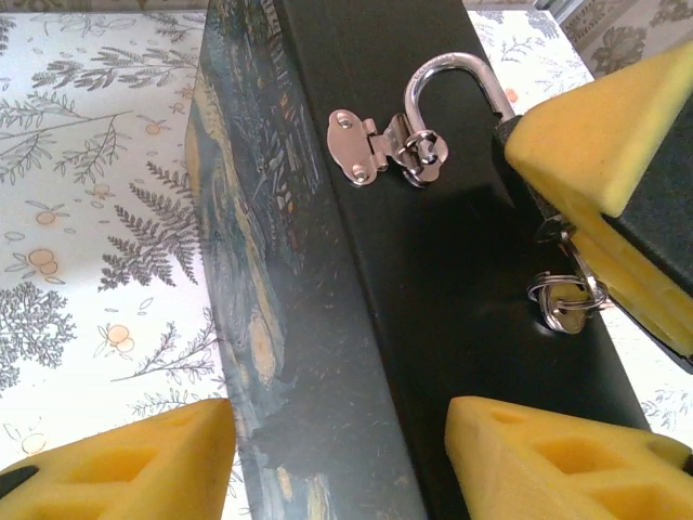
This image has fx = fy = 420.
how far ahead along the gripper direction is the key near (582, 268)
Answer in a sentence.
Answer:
The remaining forward travel before the fingers are even with the key near (582, 268) is 2.8 cm.
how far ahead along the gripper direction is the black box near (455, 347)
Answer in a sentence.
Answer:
The remaining forward travel before the fingers are even with the black box near (455, 347) is 1.1 cm.
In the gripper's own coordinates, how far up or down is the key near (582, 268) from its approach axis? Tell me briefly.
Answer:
The gripper should go 2.3 cm up.
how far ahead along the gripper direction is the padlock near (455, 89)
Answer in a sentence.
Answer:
The remaining forward travel before the fingers are even with the padlock near (455, 89) is 7.2 cm.
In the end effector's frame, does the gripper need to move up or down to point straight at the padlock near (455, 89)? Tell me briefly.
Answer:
Move the gripper up.
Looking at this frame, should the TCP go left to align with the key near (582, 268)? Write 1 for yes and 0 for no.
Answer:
0
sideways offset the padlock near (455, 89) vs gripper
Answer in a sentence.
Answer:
In the left-right direction, the padlock near (455, 89) is displaced from the claw by 3.1 cm right.
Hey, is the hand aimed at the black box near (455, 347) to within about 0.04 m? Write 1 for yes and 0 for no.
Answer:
1
